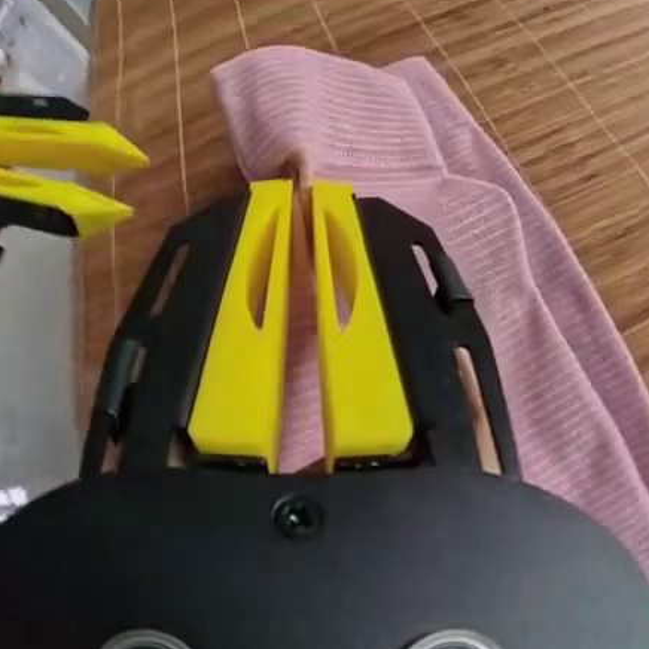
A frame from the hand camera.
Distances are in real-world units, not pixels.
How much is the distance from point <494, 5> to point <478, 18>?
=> My estimate is 2.5 centimetres.
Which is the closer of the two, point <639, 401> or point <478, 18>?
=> It looks like point <639, 401> is nearer.
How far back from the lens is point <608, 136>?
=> It's 24.1 centimetres away.
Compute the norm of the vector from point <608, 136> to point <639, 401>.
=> Close to 18.3 centimetres.
